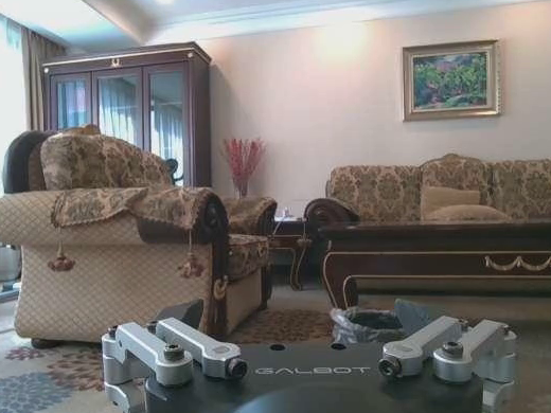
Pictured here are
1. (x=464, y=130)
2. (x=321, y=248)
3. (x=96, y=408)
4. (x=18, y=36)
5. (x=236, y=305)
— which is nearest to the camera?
(x=96, y=408)

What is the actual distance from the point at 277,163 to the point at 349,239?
2317 mm

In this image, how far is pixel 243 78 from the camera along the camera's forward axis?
397.1 cm

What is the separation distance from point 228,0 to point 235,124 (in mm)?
1101

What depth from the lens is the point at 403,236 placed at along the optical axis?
5.233ft

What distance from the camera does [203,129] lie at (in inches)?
151.68

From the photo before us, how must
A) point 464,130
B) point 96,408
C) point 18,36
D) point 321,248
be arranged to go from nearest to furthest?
point 96,408 < point 321,248 < point 464,130 < point 18,36

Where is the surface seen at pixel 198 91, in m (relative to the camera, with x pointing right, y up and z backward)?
(-0.688, 1.030, -3.769)

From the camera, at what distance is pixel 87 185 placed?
1.791 m

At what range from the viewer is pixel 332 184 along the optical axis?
349.6 centimetres

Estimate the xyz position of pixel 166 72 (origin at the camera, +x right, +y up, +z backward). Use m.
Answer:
(-0.950, 1.173, -3.679)

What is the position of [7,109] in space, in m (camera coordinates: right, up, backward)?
(-2.390, 0.866, -3.736)

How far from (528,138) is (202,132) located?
278.5 cm

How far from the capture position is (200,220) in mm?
1503

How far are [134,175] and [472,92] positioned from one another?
2.884 meters

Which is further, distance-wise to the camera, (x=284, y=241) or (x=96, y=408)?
(x=284, y=241)

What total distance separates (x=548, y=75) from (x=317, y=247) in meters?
2.434

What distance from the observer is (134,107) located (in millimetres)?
3765

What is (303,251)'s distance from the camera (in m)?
2.976

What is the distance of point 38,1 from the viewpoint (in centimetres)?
336.5

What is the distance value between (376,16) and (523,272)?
9.631 ft

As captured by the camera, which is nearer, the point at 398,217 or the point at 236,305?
the point at 236,305

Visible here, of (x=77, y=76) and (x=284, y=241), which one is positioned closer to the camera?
(x=284, y=241)
